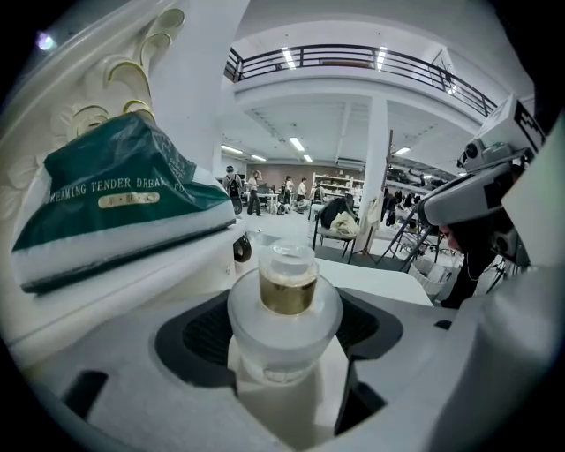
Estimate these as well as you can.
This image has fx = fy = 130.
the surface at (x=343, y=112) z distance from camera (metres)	1.986
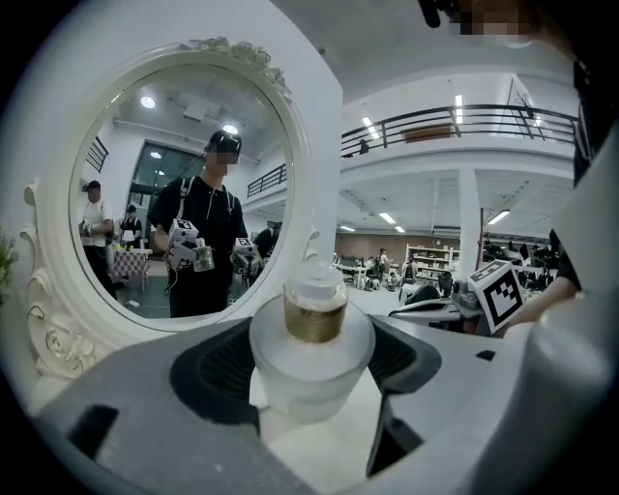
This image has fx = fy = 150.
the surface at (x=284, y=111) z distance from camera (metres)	0.294
